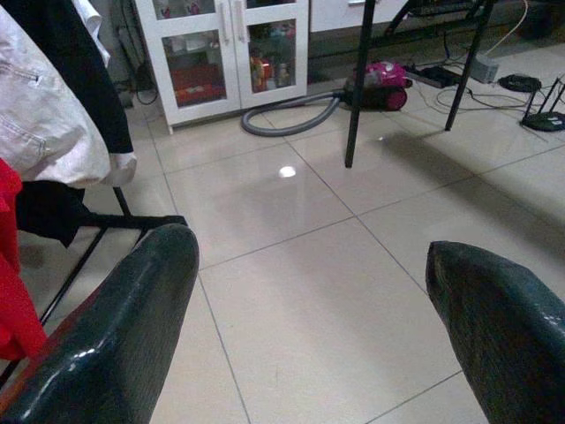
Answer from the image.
Prompt: Give the depth of the point at <86, 250> relative to the camera. (Unit: centimeters)
Response: 107.4cm

Prompt: Give the depth of the point at <300, 44> relative to the camera. (Unit: centimeters)
Response: 157.6cm

Prompt: Give the depth of the point at <223, 64> relative to the camera. (Unit: centimeters)
Response: 150.0cm

Prompt: Give the depth of the point at <315, 281> relative to the camera. (Unit: centimeters)
Response: 98.2cm

Prompt: Give the depth of the point at <447, 305> relative to the camera. (Unit: centimeters)
Response: 9.0cm

Prompt: Give the depth of the point at <271, 378> relative to the camera. (Unit: centimeters)
Response: 79.8cm

Prompt: Is the point at <209, 320> more than 42cm from where the picture was taken?
Response: yep

Prompt: Work out how far the point at <271, 378> is from the point at <86, 250>. (Unit: centimeters)
Response: 67.2cm

